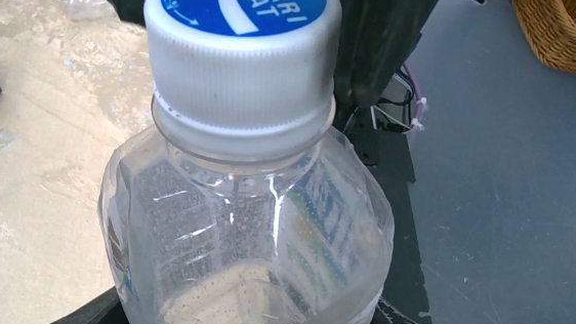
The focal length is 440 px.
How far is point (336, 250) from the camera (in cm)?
9.1
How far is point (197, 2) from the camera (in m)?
0.062
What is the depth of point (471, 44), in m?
0.626
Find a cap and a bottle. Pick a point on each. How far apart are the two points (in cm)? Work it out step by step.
Cap: at (240, 23), depth ~ 5.9 cm
Bottle: at (246, 217), depth ~ 8.2 cm
Offset in the image plane ~ 2.6 cm
Depth offset = 8.2 - 5.9 = 2.3 cm
Straight-line distance = sqrt(offset in the image plane**2 + depth offset**2) = sqrt(2.6**2 + 2.3**2) = 3.5 cm
